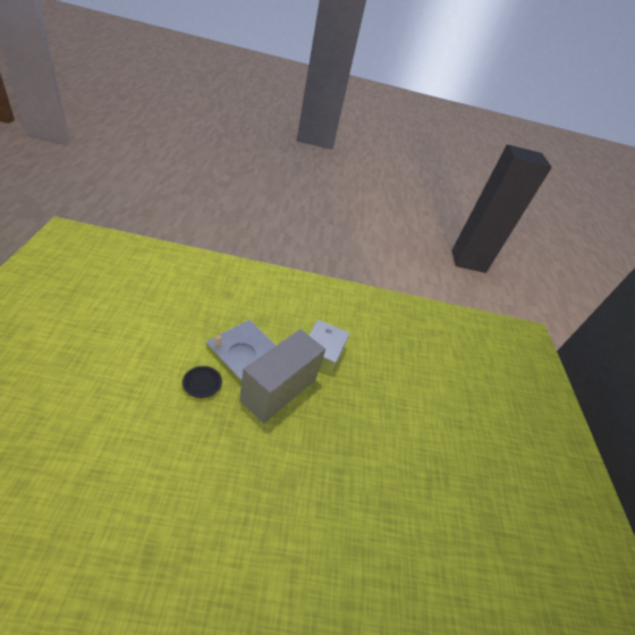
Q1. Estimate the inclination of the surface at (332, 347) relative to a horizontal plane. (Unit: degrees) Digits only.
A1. 0

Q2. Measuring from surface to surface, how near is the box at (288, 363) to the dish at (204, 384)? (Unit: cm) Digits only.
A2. 3

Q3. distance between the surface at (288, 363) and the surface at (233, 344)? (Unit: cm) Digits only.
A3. 12

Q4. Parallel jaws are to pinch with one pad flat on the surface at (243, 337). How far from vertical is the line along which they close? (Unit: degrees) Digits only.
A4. 2

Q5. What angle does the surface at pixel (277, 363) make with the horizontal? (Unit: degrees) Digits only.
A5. 0

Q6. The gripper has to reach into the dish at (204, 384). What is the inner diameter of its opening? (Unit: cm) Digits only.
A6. 4

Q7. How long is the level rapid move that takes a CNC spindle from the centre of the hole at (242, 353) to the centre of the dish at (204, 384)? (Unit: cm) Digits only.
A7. 7

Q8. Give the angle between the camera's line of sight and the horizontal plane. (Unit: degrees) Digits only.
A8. 44

